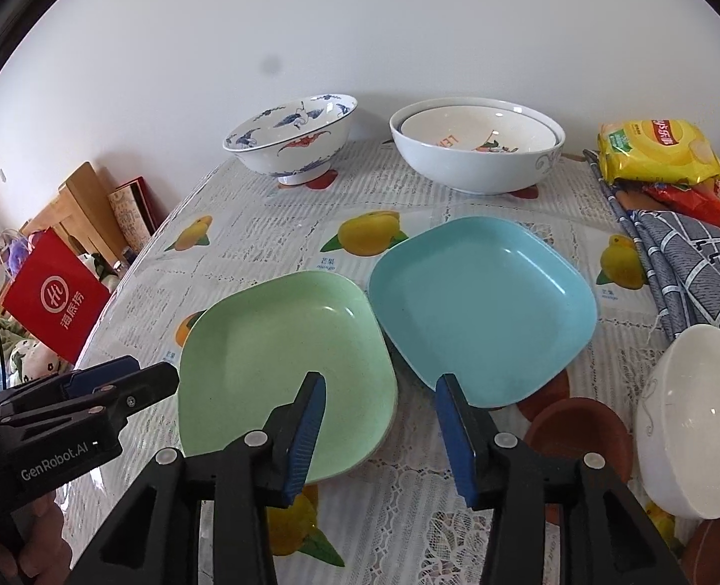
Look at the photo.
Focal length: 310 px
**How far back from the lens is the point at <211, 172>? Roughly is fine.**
Approx. 0.49 m.

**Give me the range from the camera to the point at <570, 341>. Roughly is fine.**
Approx. 0.16 m.

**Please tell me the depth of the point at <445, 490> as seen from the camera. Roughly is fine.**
Approx. 0.14 m.

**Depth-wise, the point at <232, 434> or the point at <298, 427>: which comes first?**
The point at <298, 427>.

